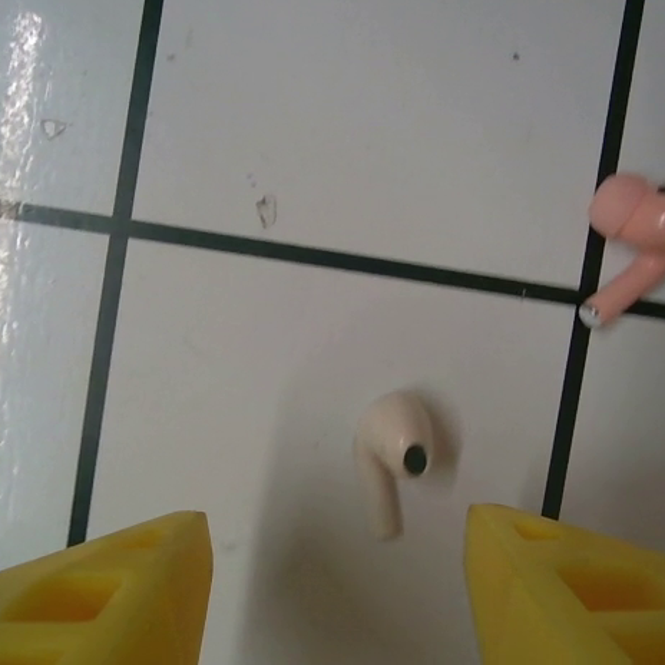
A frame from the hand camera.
Which side of the pale earbud at (394,457) is the midpoint between the pale earbud at (394,457) and the pinker earbud at (645,228), left or right? Format: JSON
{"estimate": "right"}
If I poke the right side of the pinker earbud at (645,228), as seen in the image, does it move closer to the pale earbud at (394,457)? Format: JSON
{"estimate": "yes"}
If you convert top-origin pixel y to y-up coordinates using y' = height - y, which has the smaller y', the pinker earbud at (645,228) or the pale earbud at (394,457)? Format: JSON
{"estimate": "the pale earbud"}
